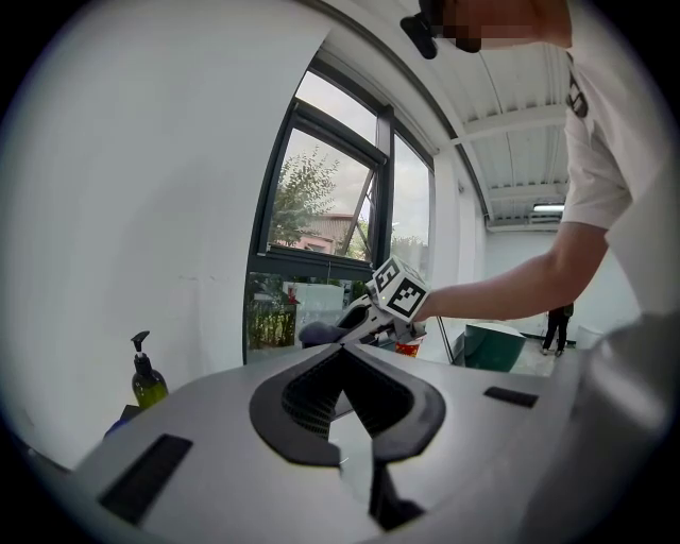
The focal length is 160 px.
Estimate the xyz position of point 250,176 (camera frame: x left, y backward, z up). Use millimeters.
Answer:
(225, -331, 227)

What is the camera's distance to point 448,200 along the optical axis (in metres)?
1.385

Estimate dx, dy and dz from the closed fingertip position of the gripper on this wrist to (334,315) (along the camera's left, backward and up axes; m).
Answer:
(0.061, -0.967, -0.264)

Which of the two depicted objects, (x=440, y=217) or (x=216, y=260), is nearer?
(x=216, y=260)

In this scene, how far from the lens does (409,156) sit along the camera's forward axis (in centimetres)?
145.2

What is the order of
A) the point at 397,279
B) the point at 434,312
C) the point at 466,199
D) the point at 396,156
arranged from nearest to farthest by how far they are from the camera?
1. the point at 397,279
2. the point at 434,312
3. the point at 396,156
4. the point at 466,199

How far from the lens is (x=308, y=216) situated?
0.819 metres

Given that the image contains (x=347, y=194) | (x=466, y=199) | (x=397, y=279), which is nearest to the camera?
(x=397, y=279)

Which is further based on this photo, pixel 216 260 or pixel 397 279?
pixel 216 260

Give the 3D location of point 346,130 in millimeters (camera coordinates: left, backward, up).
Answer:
(-30, -794, 844)

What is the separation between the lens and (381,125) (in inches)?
42.18

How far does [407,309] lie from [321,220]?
0.746m

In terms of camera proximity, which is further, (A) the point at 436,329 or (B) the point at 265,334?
(A) the point at 436,329

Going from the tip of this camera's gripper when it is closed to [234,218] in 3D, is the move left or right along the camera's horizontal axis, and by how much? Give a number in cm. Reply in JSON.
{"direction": "left", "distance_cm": 25.6}

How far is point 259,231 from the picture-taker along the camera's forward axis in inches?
23.21

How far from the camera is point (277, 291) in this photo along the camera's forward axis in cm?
87.0

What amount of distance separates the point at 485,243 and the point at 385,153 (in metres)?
3.603

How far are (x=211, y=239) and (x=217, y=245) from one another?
0.73 inches

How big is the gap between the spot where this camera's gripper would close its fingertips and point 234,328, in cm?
35.6

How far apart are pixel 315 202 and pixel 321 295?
1.866 feet

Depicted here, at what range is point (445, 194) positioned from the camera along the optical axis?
1.407 metres

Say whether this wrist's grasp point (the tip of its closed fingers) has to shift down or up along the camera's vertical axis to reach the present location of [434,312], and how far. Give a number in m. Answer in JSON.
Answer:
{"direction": "down", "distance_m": 0.028}

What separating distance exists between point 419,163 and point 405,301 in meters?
2.044

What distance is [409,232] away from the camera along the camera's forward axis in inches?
59.43

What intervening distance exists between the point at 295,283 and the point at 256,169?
26.57 inches

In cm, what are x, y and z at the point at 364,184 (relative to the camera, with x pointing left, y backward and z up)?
(-16.0, -103.6, 59.1)

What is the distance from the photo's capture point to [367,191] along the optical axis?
1.053 meters
